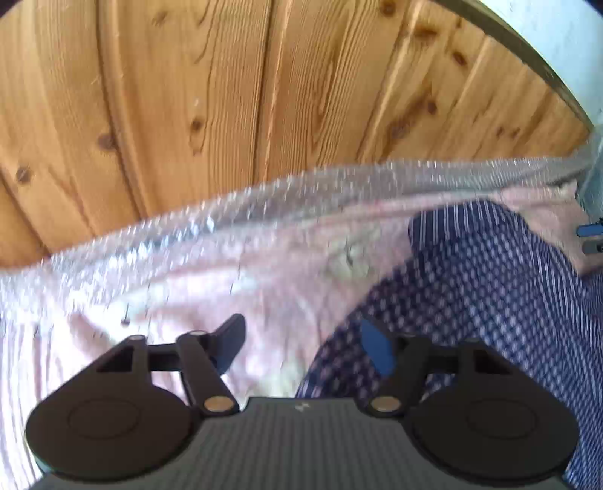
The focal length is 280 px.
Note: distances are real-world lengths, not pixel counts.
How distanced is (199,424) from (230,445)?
1.1cm

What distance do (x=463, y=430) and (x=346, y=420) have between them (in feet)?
0.088

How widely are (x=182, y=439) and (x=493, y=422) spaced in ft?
0.225

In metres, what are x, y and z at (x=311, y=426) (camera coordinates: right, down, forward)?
(0.002, 0.034, 0.054)

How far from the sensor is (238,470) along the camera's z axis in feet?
0.135

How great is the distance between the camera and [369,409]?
0.060m

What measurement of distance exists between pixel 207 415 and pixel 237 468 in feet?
0.061

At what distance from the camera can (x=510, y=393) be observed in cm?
5.5

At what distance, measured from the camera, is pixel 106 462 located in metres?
0.035

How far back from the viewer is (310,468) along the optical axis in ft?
0.140

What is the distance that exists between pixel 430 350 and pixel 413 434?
45mm

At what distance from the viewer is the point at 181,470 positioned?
3.9 cm

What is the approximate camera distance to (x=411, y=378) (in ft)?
0.236

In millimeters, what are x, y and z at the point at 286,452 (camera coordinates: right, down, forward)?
(-3, 36, 47)

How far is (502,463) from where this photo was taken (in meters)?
0.035

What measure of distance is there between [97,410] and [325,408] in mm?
56

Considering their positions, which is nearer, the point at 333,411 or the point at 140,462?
the point at 140,462

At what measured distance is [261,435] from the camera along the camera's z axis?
0.051 metres

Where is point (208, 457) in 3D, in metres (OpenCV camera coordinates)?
(-0.018, 0.037, 0.043)
